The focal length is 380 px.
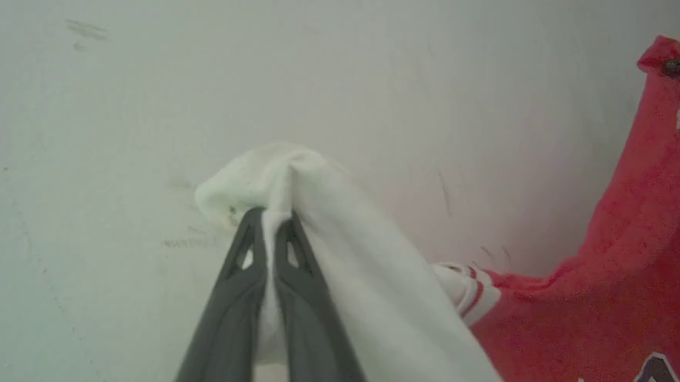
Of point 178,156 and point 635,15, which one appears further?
point 635,15

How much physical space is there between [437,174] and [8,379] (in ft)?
0.75

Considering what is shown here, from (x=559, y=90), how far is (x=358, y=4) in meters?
0.17

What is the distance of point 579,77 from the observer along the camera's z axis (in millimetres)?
311

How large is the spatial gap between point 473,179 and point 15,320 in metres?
0.25

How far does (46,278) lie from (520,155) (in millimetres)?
280

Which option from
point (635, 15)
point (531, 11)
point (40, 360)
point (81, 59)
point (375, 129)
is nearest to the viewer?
point (40, 360)

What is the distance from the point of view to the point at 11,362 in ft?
0.44

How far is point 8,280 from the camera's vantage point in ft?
0.45

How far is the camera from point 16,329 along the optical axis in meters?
0.13

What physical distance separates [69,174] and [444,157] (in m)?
0.20

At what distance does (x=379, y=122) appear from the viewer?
0.724 feet

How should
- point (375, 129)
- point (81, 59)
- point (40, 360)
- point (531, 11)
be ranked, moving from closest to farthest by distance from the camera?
point (40, 360), point (81, 59), point (375, 129), point (531, 11)

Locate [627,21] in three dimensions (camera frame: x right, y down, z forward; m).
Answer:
(0.246, -0.146, 0.349)

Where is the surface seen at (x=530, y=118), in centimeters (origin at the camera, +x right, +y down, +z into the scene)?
(12.9, -5.1, 28.0)

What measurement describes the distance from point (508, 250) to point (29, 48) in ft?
0.97

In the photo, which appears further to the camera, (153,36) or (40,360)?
(153,36)

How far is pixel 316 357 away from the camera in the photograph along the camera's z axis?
0.06m

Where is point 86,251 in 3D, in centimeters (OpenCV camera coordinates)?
(-10.7, 2.6, 14.9)

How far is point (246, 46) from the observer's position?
194 mm

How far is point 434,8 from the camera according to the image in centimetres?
25.1

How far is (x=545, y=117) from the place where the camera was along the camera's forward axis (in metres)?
0.29

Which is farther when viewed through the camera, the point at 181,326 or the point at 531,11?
the point at 531,11
